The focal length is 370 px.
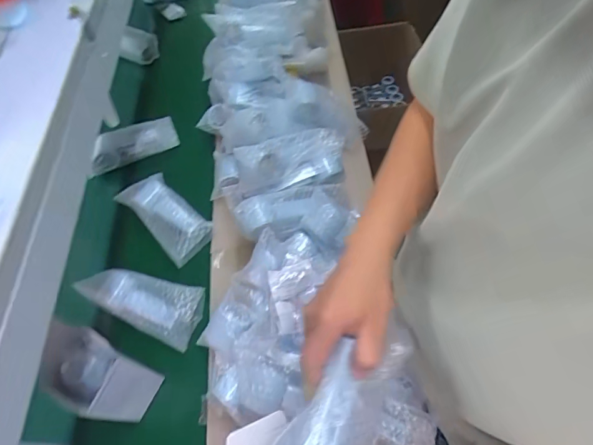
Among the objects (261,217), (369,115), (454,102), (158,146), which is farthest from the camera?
(369,115)

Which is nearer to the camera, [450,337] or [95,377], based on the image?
[450,337]

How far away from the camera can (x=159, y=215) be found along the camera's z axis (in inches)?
29.39

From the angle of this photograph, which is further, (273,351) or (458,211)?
(273,351)

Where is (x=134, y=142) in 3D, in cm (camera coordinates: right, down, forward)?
(-38.1, -18.9, 87.4)

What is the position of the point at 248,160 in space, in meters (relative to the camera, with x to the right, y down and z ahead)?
(-0.083, -0.105, 0.638)

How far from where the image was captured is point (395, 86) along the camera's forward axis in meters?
1.85

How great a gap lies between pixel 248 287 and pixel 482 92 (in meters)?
0.46

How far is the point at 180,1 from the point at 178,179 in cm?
67.9

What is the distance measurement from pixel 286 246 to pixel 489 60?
0.45m

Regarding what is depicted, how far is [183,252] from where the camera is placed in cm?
72.0

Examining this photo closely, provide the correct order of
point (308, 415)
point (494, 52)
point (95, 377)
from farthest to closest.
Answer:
point (95, 377)
point (308, 415)
point (494, 52)

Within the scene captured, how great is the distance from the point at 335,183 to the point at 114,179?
1.739 feet

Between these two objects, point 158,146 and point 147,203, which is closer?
point 147,203

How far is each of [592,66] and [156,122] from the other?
2.803 ft

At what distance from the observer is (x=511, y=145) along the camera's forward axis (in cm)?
23.0

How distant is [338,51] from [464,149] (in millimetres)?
844

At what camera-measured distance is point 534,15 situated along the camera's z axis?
0.21 meters

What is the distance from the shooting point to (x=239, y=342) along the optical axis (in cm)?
55.7

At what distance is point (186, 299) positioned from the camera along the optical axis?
0.64 metres

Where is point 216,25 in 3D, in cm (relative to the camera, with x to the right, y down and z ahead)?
(-18.1, -44.7, 84.4)

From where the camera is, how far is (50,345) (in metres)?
0.46

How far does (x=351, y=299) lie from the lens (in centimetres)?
33.3
